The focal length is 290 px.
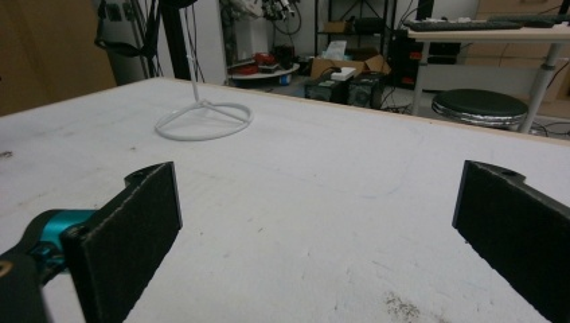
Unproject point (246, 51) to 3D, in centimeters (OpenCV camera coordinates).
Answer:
(-42.9, -123.2, 329.4)

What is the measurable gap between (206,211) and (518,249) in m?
0.214

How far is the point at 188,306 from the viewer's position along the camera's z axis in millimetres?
171

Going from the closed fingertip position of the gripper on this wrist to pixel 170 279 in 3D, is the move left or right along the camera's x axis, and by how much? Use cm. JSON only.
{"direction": "left", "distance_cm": 8.3}

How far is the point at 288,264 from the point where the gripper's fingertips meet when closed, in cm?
10.4

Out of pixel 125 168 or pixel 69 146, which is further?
pixel 69 146

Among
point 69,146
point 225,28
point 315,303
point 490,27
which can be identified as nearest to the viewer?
point 315,303

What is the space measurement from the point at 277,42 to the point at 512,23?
9.270ft

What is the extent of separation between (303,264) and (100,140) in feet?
1.090

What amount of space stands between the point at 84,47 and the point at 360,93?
1713mm

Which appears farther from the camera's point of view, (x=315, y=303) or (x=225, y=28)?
(x=225, y=28)

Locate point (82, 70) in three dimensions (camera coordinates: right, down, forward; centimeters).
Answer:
(-124.6, -55.7, 178.9)

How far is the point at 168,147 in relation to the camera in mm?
357

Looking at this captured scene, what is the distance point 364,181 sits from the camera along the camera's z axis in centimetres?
27.7

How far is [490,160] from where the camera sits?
301 millimetres

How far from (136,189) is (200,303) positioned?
130 mm

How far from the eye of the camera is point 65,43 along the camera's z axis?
1.682 meters

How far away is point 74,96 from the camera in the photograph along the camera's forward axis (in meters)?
1.783

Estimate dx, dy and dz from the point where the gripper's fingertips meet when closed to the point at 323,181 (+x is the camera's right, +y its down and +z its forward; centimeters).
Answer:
(2.8, 1.3, 16.7)

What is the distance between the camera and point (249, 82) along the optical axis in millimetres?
3174

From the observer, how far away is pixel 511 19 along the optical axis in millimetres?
1361

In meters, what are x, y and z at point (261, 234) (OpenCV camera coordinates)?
(-0.017, 0.055, 0.220)

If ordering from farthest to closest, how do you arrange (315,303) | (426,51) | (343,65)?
(343,65), (426,51), (315,303)

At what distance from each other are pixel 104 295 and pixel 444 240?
0.707 ft

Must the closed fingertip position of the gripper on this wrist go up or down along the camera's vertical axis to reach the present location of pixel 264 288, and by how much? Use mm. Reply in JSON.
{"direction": "down", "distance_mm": 72}

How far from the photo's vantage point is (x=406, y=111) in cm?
212.4

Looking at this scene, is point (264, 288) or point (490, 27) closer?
point (264, 288)
